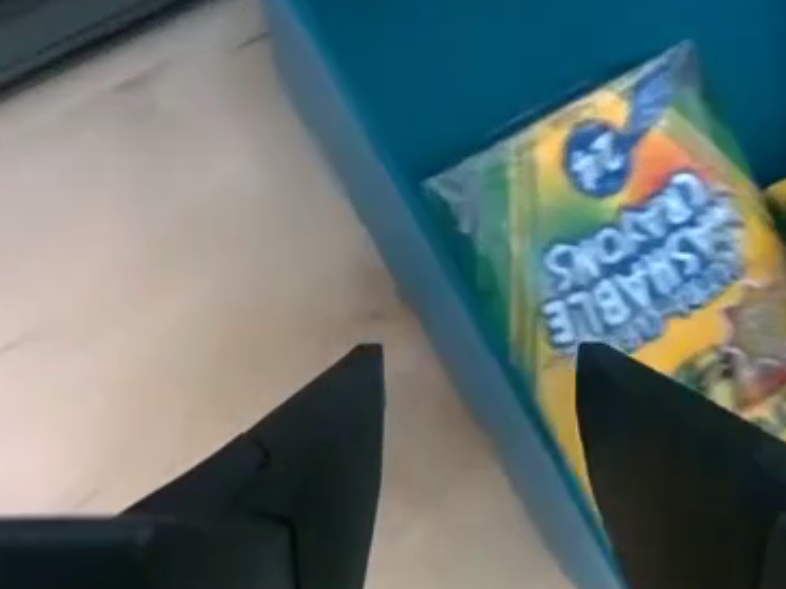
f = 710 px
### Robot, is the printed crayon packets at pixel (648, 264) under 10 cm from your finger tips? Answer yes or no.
yes

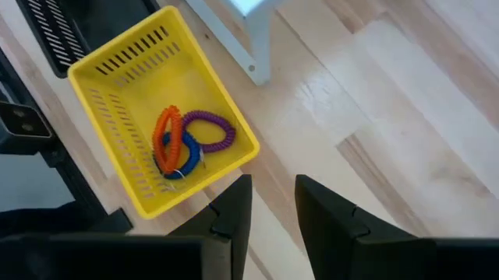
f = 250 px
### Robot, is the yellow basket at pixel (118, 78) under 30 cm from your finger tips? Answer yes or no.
yes

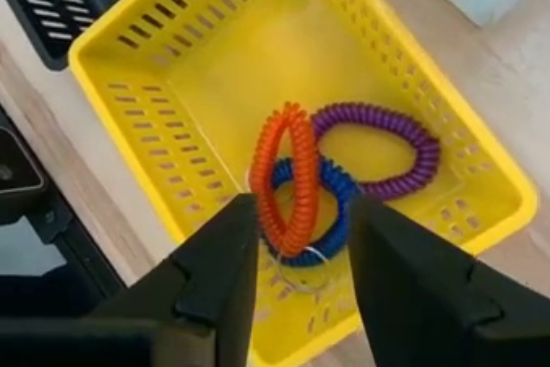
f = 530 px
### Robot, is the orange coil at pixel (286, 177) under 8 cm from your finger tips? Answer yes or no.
no

